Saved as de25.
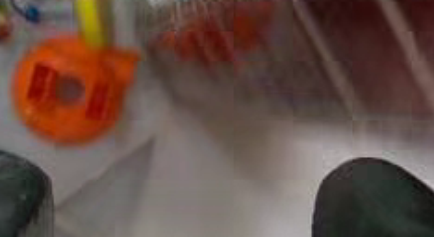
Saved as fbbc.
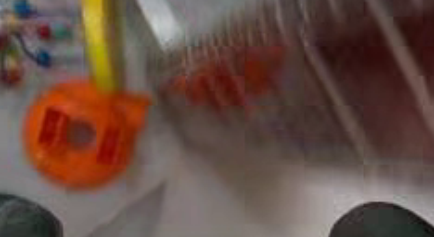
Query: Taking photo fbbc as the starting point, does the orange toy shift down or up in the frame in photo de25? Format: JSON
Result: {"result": "up"}
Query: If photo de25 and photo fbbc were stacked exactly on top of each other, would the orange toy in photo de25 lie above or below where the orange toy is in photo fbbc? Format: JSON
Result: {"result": "above"}
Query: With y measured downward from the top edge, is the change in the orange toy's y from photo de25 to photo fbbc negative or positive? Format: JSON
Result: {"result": "positive"}
